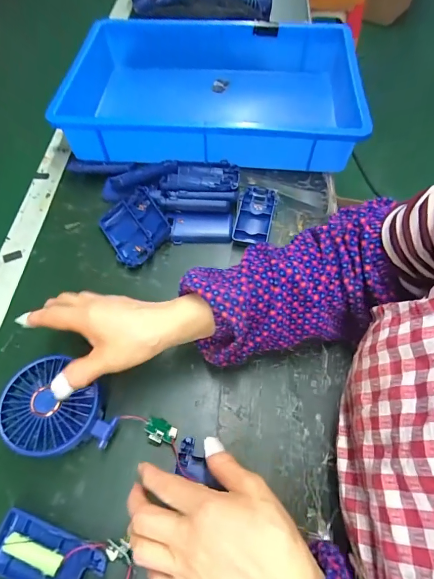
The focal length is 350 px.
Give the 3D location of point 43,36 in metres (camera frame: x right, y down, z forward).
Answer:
(-0.500, -0.730, 1.023)

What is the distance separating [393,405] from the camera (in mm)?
233

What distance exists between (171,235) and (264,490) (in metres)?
0.311

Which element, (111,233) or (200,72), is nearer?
(111,233)

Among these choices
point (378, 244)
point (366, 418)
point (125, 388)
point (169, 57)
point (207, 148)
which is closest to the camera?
point (366, 418)

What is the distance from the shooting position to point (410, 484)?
20.6 centimetres

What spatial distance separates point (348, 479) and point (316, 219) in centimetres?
32.3

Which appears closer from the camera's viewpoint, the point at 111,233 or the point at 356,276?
the point at 356,276

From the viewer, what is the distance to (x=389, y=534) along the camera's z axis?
0.213m

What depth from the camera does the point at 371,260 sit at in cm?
32.2

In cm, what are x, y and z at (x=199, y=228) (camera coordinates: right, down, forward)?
(-2.3, -8.0, 46.4)

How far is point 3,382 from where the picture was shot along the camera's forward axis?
1.212 ft

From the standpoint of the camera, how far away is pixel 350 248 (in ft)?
1.062

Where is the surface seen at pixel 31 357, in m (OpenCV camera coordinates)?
(-0.201, 0.073, 0.384)

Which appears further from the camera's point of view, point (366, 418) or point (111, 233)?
point (111, 233)

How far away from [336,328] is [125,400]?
0.747 ft

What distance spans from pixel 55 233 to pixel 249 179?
279mm

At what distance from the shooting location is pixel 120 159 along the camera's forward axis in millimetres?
523

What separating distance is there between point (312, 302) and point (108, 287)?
25.1cm

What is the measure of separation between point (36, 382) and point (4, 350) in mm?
87

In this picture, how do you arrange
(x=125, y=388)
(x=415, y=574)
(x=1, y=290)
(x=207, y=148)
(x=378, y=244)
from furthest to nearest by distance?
1. (x=207, y=148)
2. (x=1, y=290)
3. (x=125, y=388)
4. (x=378, y=244)
5. (x=415, y=574)

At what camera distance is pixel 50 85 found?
3.701ft

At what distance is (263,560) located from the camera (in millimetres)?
231
